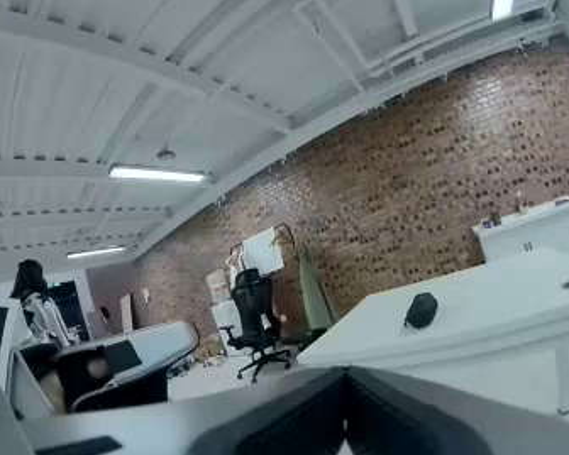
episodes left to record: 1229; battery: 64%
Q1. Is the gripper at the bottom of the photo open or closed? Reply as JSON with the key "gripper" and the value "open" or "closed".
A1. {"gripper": "closed"}

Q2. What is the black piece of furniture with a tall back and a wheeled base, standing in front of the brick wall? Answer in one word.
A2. Chair

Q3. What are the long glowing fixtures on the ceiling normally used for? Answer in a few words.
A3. Lighting up the room

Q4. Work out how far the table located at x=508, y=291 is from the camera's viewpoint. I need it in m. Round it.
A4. It's about 0.5 m away.

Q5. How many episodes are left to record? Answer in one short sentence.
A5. There are 1229 episodes left to record.

